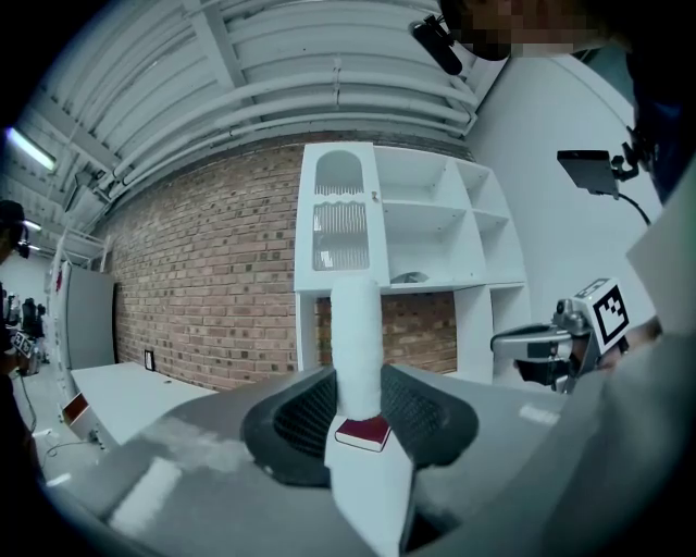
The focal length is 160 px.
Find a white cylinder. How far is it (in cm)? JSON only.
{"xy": [356, 302], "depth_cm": 10.0}
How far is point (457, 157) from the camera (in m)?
1.008
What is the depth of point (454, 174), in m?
0.619
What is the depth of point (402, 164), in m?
0.697
